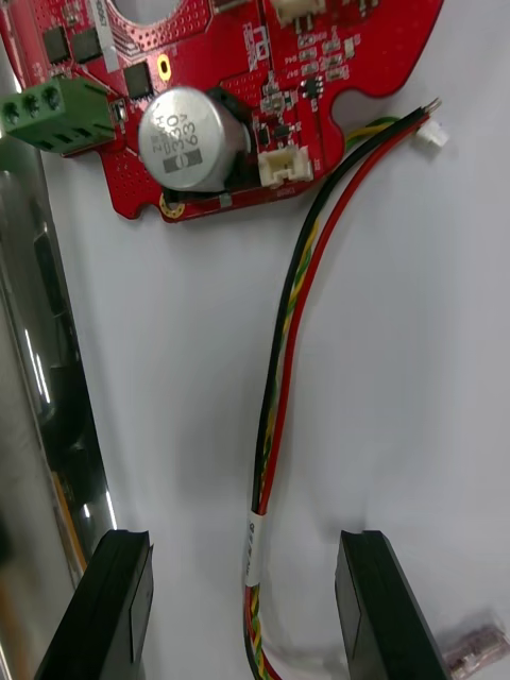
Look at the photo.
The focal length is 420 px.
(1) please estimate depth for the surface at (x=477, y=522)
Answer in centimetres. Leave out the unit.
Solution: 10.4
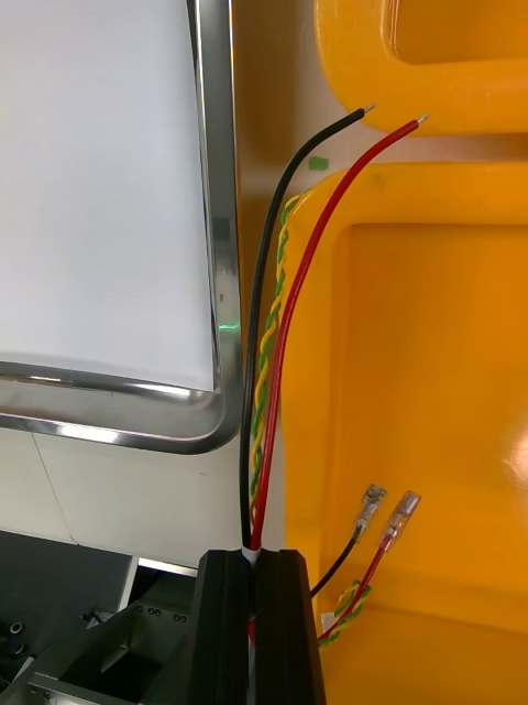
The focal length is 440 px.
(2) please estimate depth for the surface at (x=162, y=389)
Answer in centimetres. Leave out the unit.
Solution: 24.3
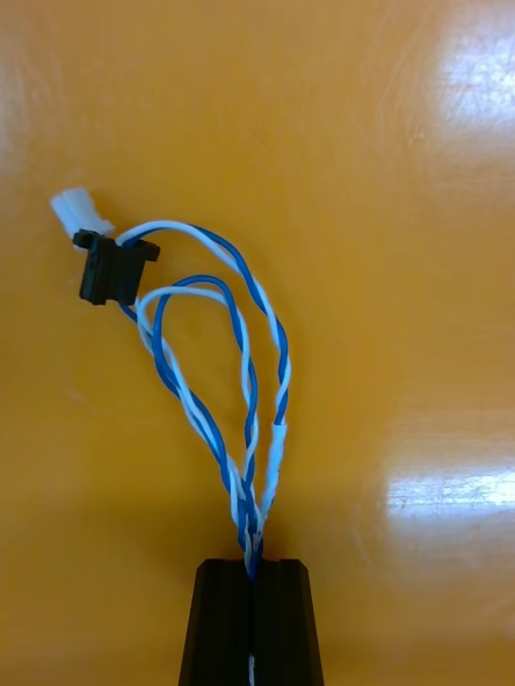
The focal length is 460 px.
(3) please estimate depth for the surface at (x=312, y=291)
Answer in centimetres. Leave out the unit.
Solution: 8.1
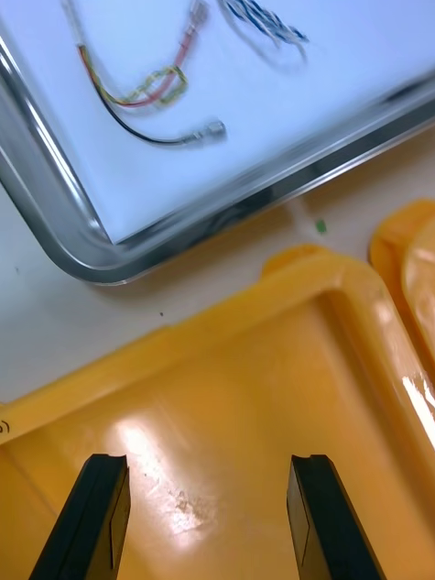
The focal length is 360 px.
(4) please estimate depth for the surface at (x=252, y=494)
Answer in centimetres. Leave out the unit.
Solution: 26.2
